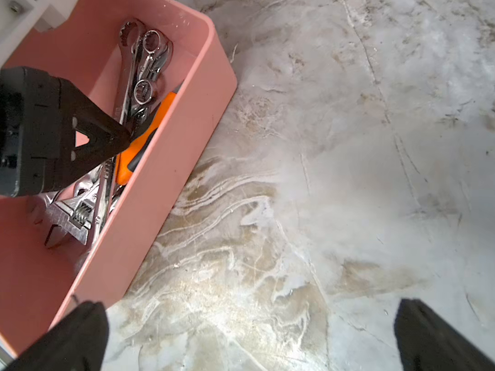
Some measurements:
| fingers to the salmon-pink storage box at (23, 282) forward along the gripper's pointing direction (mm) | 101 |
| the salmon-pink storage box lateral offset from jaws (mm; count right as positive) | -177 |
